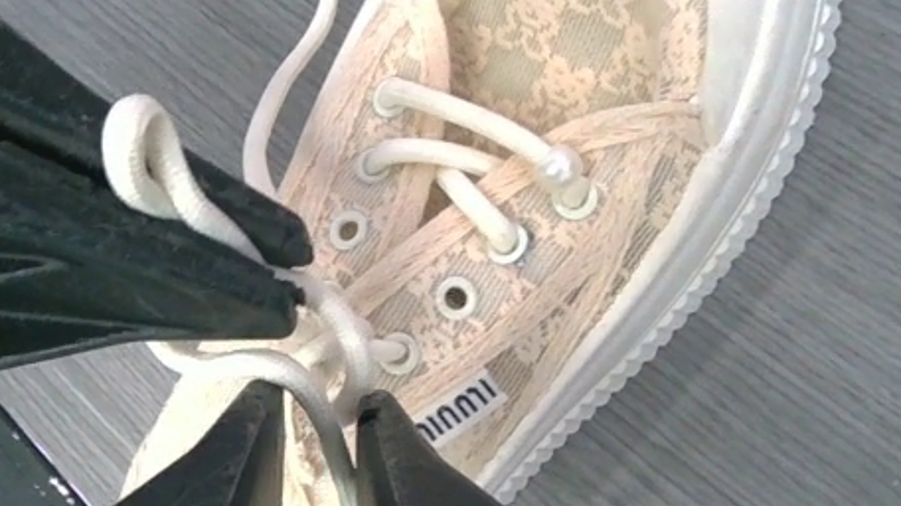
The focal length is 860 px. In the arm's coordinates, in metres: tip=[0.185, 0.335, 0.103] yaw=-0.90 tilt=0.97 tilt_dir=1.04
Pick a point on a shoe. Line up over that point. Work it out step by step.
Shoe: pixel (562, 115)
Where the gripper would land: (315, 409)
Gap right in the image ≈ 0.031 m
Gap up in the image ≈ 0.060 m
Image right, in the arm's axes = (cos(yaw), sin(yaw)) = (cos(-0.90), sin(-0.90)) = (0.622, -0.783)
Image up, in the arm's axes = (-sin(yaw), cos(yaw)) = (0.783, 0.622)
Move = gap right · image right + gap up · image up = 0.031 · (0.622, -0.783) + 0.060 · (0.783, 0.622) = (0.066, 0.013) m
Target = tip + move = (0.185, 0.335) + (0.066, 0.013) = (0.251, 0.348) m
Length of the move = √(0.066² + 0.013²) = 0.067 m
Already lined up (within 0.02 m)? 0.067 ≥ 0.02, so no
